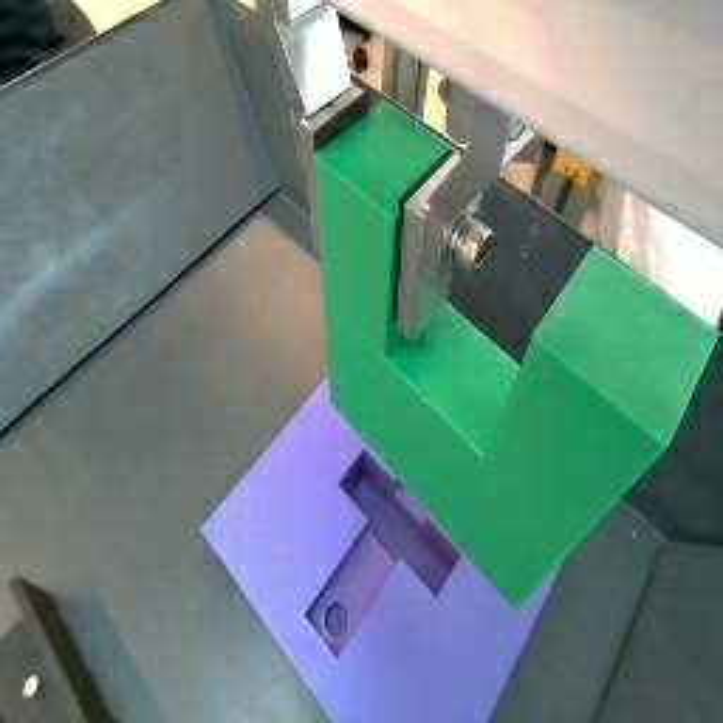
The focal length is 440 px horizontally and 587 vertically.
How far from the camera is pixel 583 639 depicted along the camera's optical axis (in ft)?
1.221

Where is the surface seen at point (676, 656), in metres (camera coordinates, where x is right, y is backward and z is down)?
(0.246, -0.333, 0.169)

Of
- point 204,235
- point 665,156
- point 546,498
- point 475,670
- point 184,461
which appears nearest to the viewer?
point 665,156

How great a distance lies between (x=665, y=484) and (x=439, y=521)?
30.7 cm

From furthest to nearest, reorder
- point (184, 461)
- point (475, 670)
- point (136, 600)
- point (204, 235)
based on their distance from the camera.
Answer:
point (204, 235)
point (184, 461)
point (136, 600)
point (475, 670)

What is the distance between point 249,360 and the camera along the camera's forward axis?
0.490 metres

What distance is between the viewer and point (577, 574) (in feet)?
1.295

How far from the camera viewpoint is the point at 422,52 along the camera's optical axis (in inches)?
3.19

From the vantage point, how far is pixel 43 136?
0.459 metres

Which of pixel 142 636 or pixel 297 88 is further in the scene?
pixel 142 636

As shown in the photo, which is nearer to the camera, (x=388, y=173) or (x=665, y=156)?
(x=665, y=156)

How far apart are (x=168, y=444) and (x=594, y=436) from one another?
0.428 meters

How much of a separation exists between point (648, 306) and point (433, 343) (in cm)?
6.8

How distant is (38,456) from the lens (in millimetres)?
441

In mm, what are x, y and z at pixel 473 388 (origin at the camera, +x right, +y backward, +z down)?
(40, -148, 7)

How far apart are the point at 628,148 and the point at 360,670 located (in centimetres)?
31.8

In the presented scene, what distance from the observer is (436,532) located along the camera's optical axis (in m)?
0.362

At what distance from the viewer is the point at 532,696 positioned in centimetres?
35.5

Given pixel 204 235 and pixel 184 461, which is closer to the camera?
pixel 184 461

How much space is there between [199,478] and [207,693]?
0.143 m

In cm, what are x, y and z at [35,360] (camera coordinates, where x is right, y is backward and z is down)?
(-33.6, -46.1, -0.1)

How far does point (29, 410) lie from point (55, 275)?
0.111m

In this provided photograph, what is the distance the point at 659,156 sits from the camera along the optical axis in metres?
0.061
